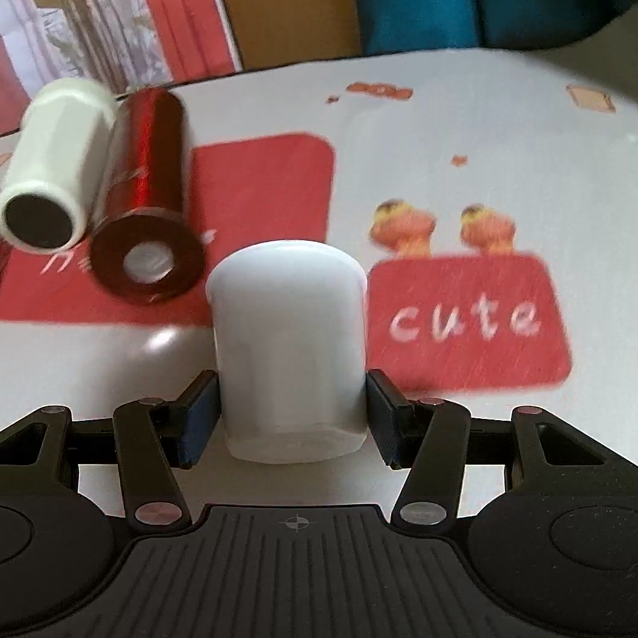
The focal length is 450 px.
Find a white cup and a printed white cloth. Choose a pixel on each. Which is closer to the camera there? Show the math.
White cup: at (290, 348), depth ≈ 12.6 cm
Printed white cloth: at (583, 169), depth ≈ 25.1 cm
Compare the depths: 12.6 < 25.1
Closer: white cup
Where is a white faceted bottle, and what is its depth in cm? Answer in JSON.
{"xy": [52, 169], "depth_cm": 26.3}
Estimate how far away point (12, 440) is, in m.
0.07
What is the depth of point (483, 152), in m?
0.28
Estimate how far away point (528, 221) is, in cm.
23.0
